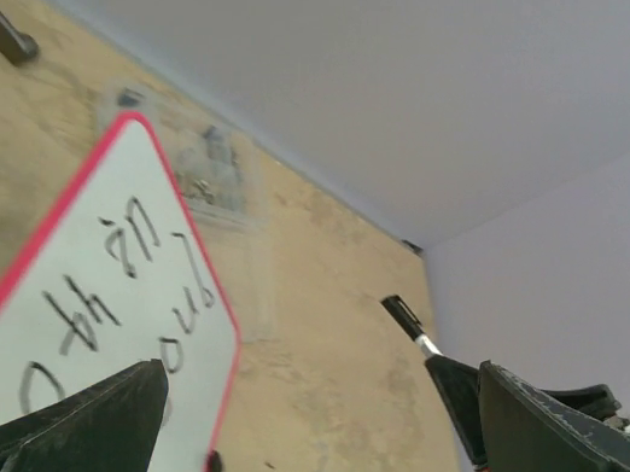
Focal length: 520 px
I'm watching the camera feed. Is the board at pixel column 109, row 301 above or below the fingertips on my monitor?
In the photo, the board at pixel column 109, row 301 is above the fingertips.
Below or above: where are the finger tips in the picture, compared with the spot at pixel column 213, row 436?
The finger tips appear above the spot at pixel column 213, row 436 in the picture.
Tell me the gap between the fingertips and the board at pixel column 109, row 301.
Around 22.0 cm, I'd say.
